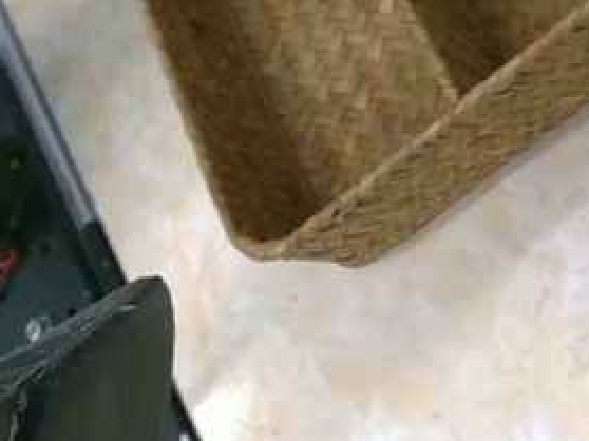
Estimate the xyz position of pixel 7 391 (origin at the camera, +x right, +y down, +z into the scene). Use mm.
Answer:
(-29, 17, 99)

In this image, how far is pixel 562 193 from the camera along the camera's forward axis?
1.065 ft

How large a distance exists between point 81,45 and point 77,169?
0.068 m

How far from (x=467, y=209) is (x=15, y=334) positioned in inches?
10.48

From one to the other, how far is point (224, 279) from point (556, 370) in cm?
16.5

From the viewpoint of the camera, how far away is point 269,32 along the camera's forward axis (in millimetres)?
420

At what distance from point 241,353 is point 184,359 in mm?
34

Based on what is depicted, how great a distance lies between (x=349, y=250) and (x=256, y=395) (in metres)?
0.095

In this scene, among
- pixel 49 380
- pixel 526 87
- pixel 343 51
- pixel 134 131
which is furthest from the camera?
pixel 134 131

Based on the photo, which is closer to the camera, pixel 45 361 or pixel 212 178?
pixel 45 361

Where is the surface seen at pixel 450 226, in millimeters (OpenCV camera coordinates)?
(61, 2, 353)

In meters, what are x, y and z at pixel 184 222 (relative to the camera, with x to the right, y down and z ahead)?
(-0.050, 0.001, 0.445)

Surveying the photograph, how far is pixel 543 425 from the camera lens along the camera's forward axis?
1.053 ft

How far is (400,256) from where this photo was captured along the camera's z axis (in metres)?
0.367

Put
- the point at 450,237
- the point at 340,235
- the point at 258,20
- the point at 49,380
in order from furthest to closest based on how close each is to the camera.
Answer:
the point at 258,20 → the point at 450,237 → the point at 340,235 → the point at 49,380

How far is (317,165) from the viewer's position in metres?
0.395

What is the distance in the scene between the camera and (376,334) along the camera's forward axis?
14.57 inches

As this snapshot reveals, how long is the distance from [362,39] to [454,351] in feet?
0.452

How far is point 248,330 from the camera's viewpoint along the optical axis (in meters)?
0.413

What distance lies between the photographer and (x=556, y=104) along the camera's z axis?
30.1 cm

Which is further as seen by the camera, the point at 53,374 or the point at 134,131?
the point at 134,131

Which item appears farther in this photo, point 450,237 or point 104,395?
point 450,237

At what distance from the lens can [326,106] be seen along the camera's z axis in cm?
39.5
